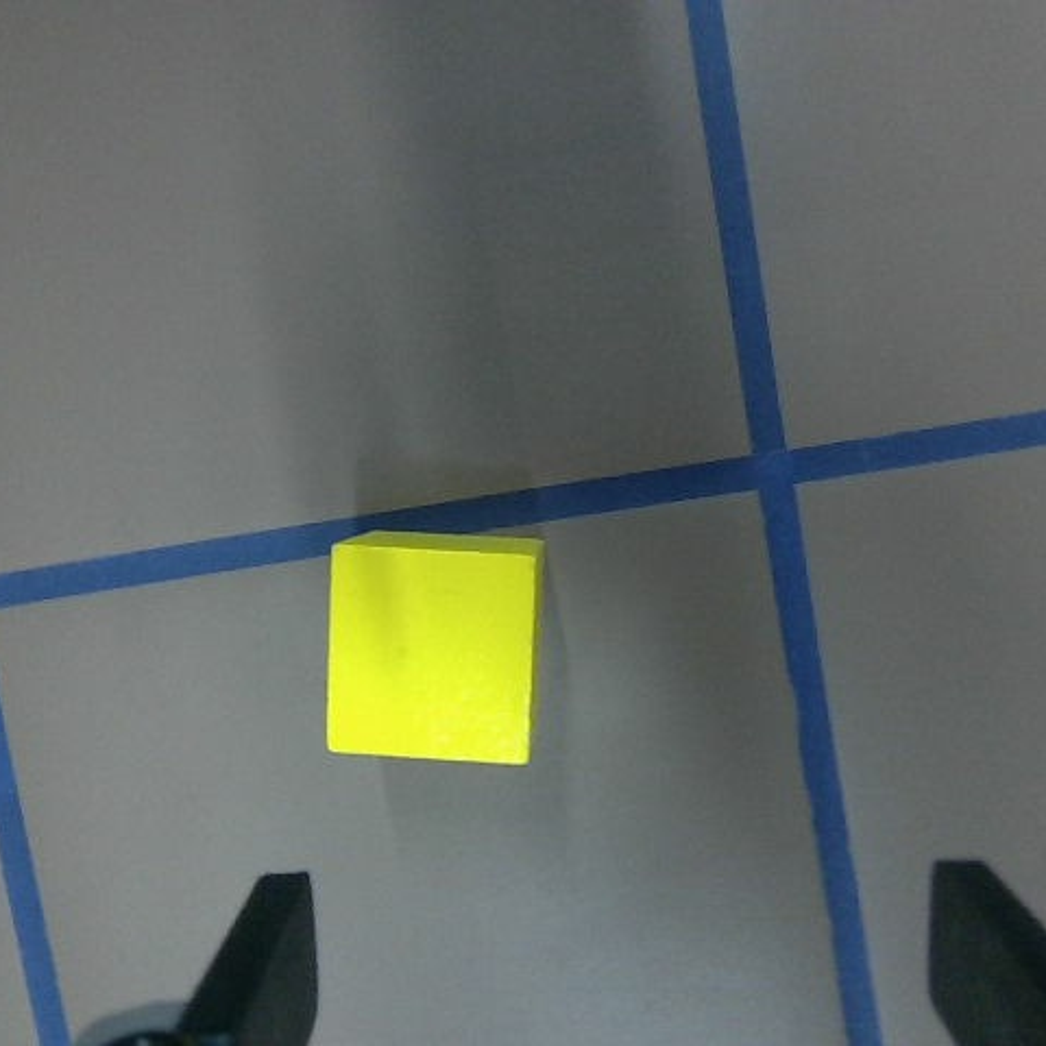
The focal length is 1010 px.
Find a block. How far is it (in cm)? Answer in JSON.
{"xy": [432, 611], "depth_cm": 24.3}
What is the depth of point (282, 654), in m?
0.30
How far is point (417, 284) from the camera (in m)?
0.29
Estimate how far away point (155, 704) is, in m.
0.30
